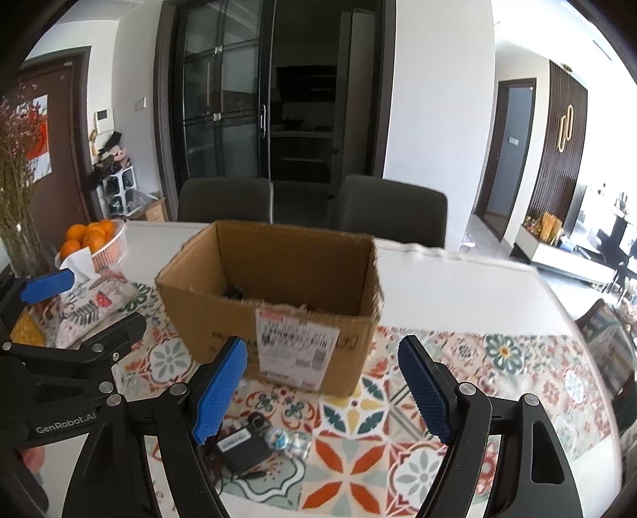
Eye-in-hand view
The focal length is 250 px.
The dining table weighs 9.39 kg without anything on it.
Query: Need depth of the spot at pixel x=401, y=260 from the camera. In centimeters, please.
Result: 55.8
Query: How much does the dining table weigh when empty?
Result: 9.39 kg
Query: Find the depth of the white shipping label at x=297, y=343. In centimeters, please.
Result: 22.6
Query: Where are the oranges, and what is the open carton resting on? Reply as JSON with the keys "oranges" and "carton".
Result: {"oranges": "in a basket", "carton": "on the table"}
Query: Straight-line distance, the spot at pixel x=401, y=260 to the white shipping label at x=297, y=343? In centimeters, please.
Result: 40.6
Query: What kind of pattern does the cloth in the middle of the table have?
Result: It has a patchwork of tile-like squares with colorful floral and geometric designs.
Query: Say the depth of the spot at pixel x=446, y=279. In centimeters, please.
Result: 50.2
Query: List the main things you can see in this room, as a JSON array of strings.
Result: ["cardboard box", "table", "patterned table cloth", "oranges", "basket", "chairs", "dried flowers in a vase", "glass-paned door", "gripper jaws with blue pads"]
